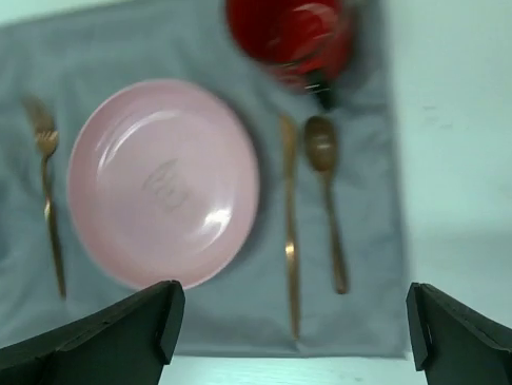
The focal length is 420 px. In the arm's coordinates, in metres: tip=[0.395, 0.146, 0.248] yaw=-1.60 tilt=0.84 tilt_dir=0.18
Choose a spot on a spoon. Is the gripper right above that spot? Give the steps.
Spoon: at (319, 131)
Going straight down, the gripper lands at: (364, 248)
Error right in the image ≈ -0.039 m
Error up in the image ≈ 0.104 m
Image right, in the arm's axes = (cos(yaw), sin(yaw)) = (cos(-1.60), sin(-1.60)) = (-0.029, -1.000)
Image up, in the arm's axes = (-sin(yaw), cos(yaw)) = (1.000, -0.029)
Move = error right · image right + error up · image up = -0.039 · (-0.029, -1.000) + 0.104 · (1.000, -0.029) = (0.105, 0.036) m
New position = tip + move = (0.395, 0.146) + (0.105, 0.036) = (0.500, 0.182) m
Distance to move = √(0.105² + 0.036²) = 0.111 m
Lined up (within 0.02 m)? 0.111 ≥ 0.02, so no
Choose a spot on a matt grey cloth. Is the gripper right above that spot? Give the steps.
Matt grey cloth: at (72, 60)
Going straight down, the gripper lands at: (364, 248)
Error right in the image ≈ -0.299 m
Error up in the image ≈ 0.189 m
Image right, in the arm's axes = (cos(yaw), sin(yaw)) = (cos(-1.60), sin(-1.60)) = (-0.029, -1.000)
Image up, in the arm's axes = (-sin(yaw), cos(yaw)) = (1.000, -0.029)
Move = error right · image right + error up · image up = -0.299 · (-0.029, -1.000) + 0.189 · (1.000, -0.029) = (0.198, 0.294) m
New position = tip + move = (0.395, 0.146) + (0.198, 0.294) = (0.593, 0.440) m
Distance to move = √(0.198² + 0.294²) = 0.354 m
Lined up (within 0.02 m)? 0.354 ≥ 0.02, so no
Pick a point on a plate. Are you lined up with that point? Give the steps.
Plate: at (163, 169)
Going straight down, the gripper lands at: (364, 248)
Error right in the image ≈ -0.195 m
Error up in the image ≈ 0.075 m
Image right, in the arm's axes = (cos(yaw), sin(yaw)) = (cos(-1.60), sin(-1.60)) = (-0.029, -1.000)
Image up, in the arm's axes = (-sin(yaw), cos(yaw)) = (1.000, -0.029)
Move = error right · image right + error up · image up = -0.195 · (-0.029, -1.000) + 0.075 · (1.000, -0.029) = (0.081, 0.193) m
New position = tip + move = (0.395, 0.146) + (0.081, 0.193) = (0.476, 0.339) m
Distance to move = √(0.081² + 0.193²) = 0.209 m
Lined up (within 0.02 m)? 0.209 ≥ 0.02, so no
